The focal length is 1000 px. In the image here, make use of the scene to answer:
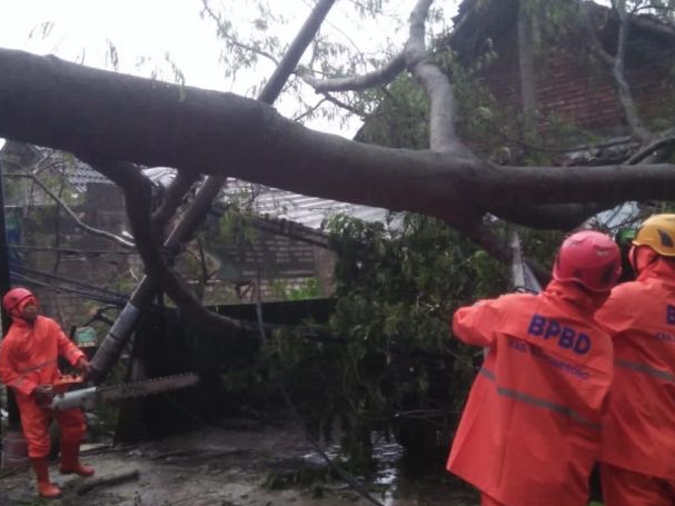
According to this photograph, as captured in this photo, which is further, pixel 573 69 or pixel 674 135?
pixel 573 69

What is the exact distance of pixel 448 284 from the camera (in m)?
7.41

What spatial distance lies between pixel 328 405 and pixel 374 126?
7.59 ft

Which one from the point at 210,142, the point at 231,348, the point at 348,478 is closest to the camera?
the point at 210,142

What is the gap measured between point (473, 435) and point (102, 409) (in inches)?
296

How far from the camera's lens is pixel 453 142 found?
5.82 m

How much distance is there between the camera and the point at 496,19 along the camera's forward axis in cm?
1129

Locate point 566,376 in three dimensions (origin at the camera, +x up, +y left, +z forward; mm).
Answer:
(-505, -938, 4104)

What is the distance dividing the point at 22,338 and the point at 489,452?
15.9 feet

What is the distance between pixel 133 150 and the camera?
153 inches

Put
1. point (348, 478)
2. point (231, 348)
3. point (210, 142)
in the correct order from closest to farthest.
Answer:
point (210, 142), point (348, 478), point (231, 348)

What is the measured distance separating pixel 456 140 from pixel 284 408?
5.41 metres

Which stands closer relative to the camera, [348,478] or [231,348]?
[348,478]

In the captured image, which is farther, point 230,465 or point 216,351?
point 216,351

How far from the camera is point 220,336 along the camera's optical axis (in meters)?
10.1

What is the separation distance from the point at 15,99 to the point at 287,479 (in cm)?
513

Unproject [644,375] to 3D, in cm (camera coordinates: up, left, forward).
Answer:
(-54, -136, 446)

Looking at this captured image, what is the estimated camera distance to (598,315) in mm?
4505

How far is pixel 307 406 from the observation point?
8.56 meters

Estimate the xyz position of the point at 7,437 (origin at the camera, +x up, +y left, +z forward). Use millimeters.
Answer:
(-1741, 3115, 9347)

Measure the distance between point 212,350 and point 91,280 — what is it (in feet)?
18.0

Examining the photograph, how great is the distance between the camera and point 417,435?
8596mm

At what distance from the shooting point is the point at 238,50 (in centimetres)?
809
